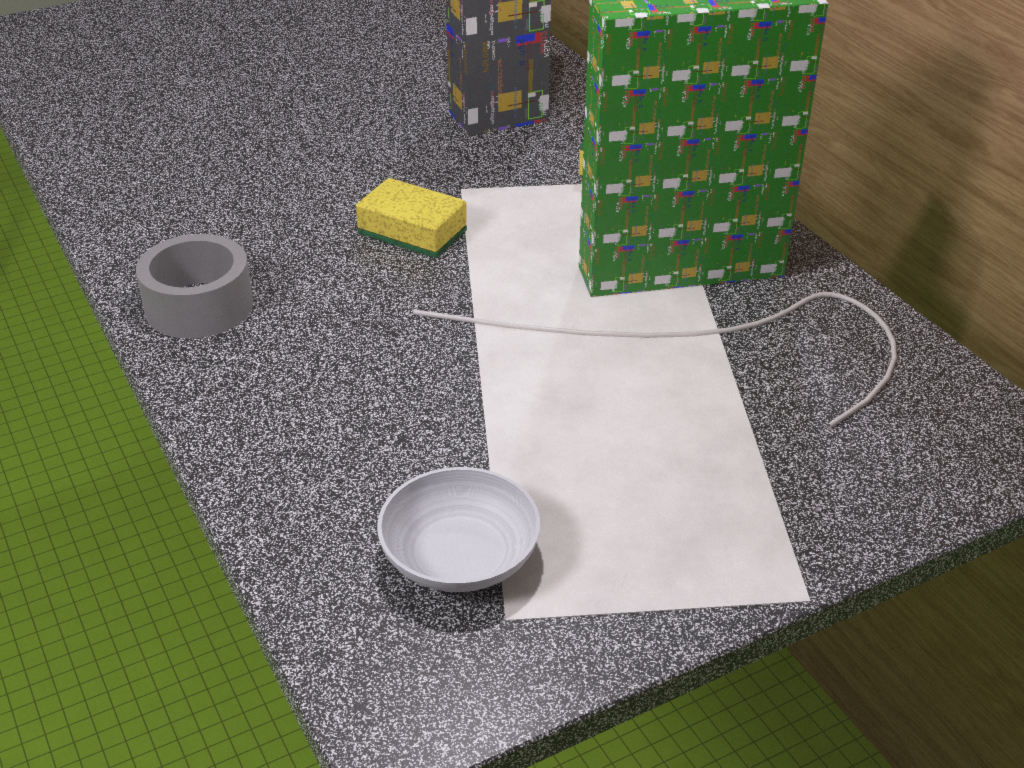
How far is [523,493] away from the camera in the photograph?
38.88 inches

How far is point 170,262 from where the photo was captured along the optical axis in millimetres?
1230

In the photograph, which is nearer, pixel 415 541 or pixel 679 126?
pixel 415 541

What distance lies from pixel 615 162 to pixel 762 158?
0.447ft

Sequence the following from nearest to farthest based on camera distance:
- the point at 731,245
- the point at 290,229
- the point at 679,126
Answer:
the point at 679,126 < the point at 731,245 < the point at 290,229

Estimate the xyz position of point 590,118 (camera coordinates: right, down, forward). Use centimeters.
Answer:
(6.9, -23.3, 115.5)

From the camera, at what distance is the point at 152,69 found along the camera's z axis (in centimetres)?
161.3

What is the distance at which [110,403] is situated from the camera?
7.974 feet

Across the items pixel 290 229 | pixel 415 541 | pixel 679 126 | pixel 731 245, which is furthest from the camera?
pixel 290 229

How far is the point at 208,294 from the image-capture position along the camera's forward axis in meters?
1.167

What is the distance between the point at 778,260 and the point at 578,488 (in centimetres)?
35.6

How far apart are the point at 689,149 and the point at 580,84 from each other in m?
0.460

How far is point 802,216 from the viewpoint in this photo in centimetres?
163.0

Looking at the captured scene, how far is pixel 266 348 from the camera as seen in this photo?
1.180 metres

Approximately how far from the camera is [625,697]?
0.885 metres

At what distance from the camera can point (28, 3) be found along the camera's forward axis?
3643 millimetres

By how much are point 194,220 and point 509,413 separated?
1.455 ft

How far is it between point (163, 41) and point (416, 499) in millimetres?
929

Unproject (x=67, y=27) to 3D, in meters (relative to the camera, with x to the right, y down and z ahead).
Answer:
(-0.577, -0.462, 1.706)

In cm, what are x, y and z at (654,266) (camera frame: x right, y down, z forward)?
(13.3, -11.0, 123.1)

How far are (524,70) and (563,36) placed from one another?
1.980ft

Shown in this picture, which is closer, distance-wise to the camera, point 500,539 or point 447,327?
point 500,539

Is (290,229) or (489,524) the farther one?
(290,229)
